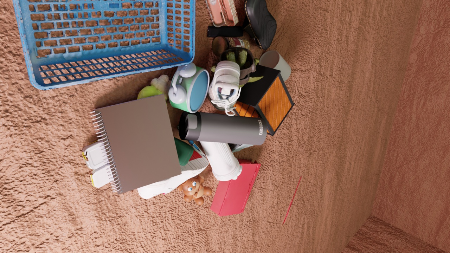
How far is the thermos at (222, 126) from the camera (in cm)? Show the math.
Opposite edges: (179, 124), (266, 133)
Actual size parallel to the image plane ≈ 25.2 cm
Size in the image = sqrt((266 - 179)^2 + (133 - 124)^2) = 87 px
Focal length ≈ 320 px
Distance = focal length * actual size / size in the image = 320 * 25.2 / 87 = 92.7 cm
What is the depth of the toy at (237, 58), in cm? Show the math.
Opposite edges: (221, 53), (262, 77)
Actual size parallel to the image plane ≈ 13.5 cm
Size in the image = sqrt((262 - 221)^2 + (77 - 53)^2) = 48 px
Distance = focal length * actual size / size in the image = 320 * 13.5 / 48 = 90.0 cm
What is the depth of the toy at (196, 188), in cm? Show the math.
Opposite edges: (186, 180), (203, 203)
Actual size parallel to the image plane ≈ 9.0 cm
Size in the image = sqrt((203 - 186)^2 + (203 - 180)^2) = 29 px
Distance = focal length * actual size / size in the image = 320 * 9.0 / 29 = 99.3 cm
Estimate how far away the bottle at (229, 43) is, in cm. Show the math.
Opposite edges: (212, 50), (248, 41)
Actual size parallel to the image plane ≈ 10.9 cm
Size in the image = sqrt((248 - 212)^2 + (50 - 41)^2) = 37 px
Distance = focal length * actual size / size in the image = 320 * 10.9 / 37 = 94.3 cm
